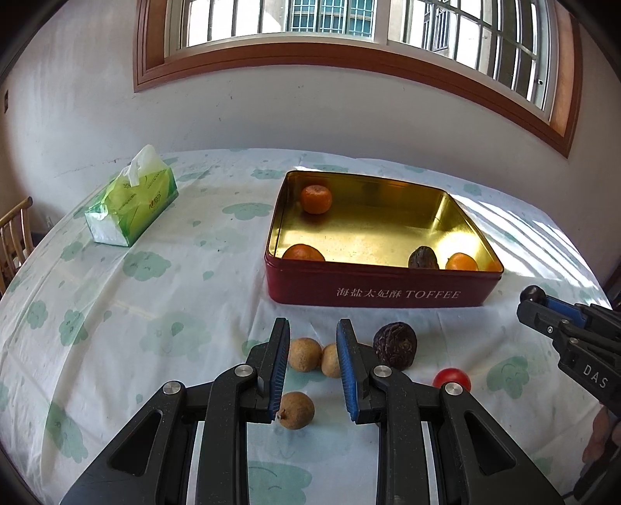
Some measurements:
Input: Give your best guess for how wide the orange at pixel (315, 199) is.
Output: I'd estimate 0.041 m.
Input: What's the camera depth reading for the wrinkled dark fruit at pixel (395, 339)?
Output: It's 0.157 m away.
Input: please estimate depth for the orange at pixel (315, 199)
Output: 0.295 m.
